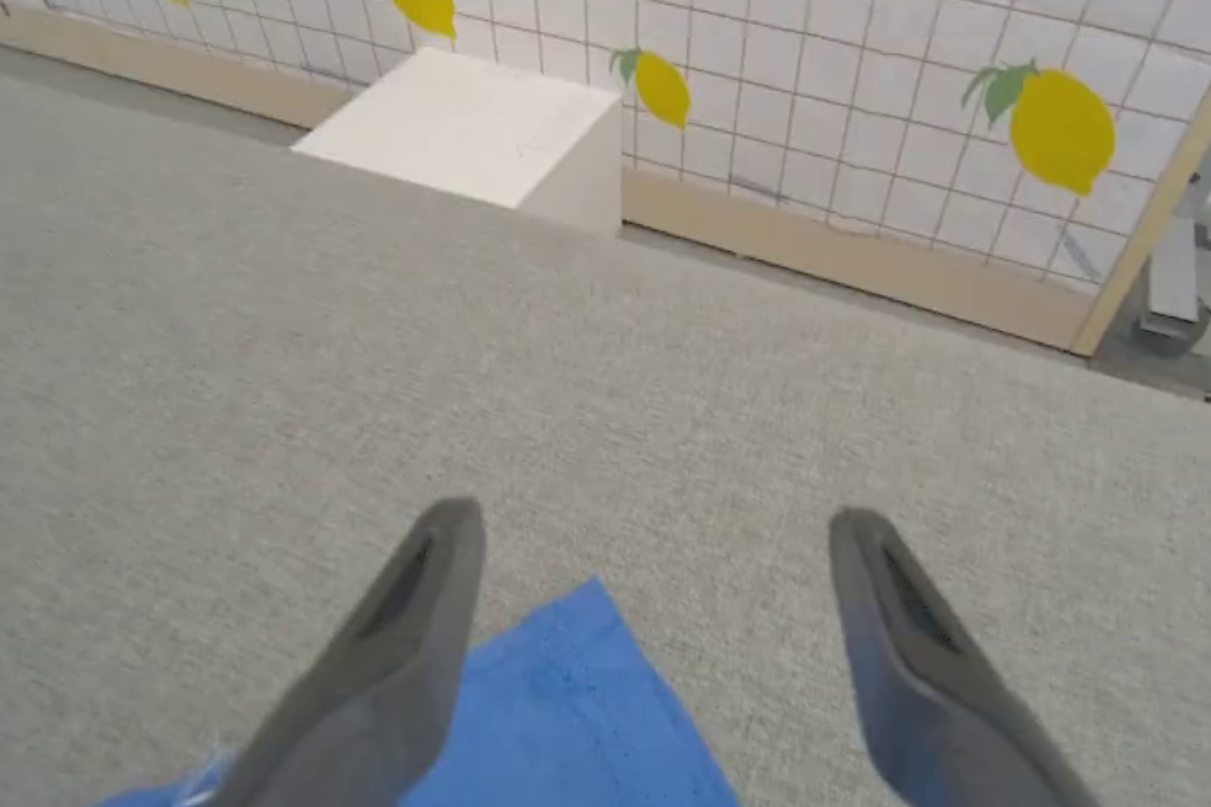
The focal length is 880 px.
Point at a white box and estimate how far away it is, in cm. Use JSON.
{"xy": [473, 132], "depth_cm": 77.7}
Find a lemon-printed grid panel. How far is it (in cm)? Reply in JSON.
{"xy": [728, 23], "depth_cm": 72.9}
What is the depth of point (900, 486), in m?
0.247
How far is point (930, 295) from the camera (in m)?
0.832
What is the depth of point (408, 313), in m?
0.289
